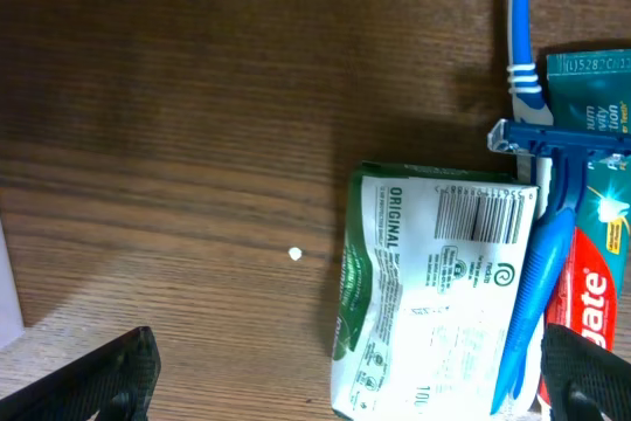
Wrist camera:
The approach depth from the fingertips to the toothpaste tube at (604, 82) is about 2.2 inches.
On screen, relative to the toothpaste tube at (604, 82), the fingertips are lower.
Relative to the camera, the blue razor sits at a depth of 4.3 inches.
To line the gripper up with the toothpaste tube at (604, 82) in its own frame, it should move 3.3 inches to the right and 2.3 inches up.
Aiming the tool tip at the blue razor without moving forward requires 2.7 inches to the right and 1.6 inches up.
